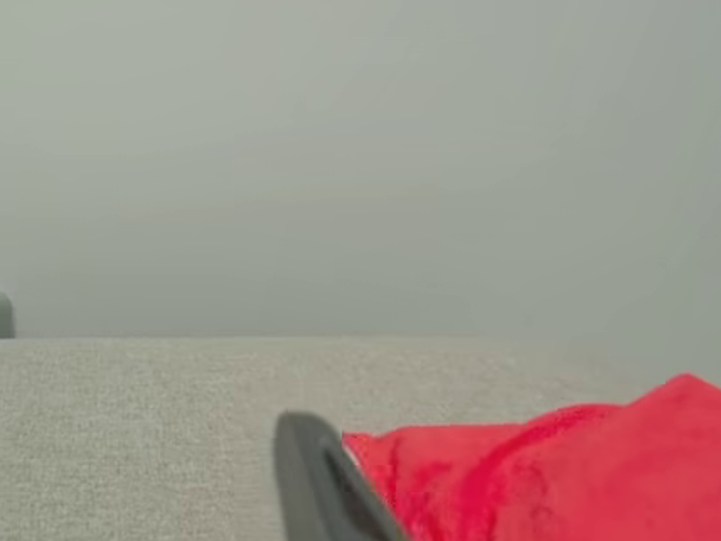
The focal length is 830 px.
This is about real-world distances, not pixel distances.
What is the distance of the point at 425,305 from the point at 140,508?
1.577 ft

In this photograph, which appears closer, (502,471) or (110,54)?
(502,471)

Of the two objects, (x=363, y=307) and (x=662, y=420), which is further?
(x=363, y=307)

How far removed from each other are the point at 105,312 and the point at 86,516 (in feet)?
1.415

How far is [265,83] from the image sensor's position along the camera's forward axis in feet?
2.107

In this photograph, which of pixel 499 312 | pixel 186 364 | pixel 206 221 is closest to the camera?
pixel 186 364

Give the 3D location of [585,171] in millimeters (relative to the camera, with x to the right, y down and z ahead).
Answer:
(166, -74, 727)

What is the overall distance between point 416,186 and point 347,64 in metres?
0.113

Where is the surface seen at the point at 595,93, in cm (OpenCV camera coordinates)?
(16.4, -12.8, 70.0)

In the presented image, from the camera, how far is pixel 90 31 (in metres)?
0.597

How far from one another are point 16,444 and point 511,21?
48.8cm

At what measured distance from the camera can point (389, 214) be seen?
0.710 metres

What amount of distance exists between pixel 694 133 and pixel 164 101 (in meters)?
0.404

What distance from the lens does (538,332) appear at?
2.578ft

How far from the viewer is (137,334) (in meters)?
0.709

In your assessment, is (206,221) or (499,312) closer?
(206,221)

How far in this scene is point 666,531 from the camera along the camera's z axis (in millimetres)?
261

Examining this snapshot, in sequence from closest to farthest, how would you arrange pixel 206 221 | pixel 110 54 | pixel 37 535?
1. pixel 37 535
2. pixel 110 54
3. pixel 206 221

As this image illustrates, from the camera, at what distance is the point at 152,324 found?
708 millimetres

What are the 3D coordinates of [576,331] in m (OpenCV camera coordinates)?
(0.180, 0.055, 0.791)

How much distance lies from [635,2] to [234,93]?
11.21 inches

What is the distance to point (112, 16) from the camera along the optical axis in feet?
1.958

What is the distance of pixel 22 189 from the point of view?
0.634m
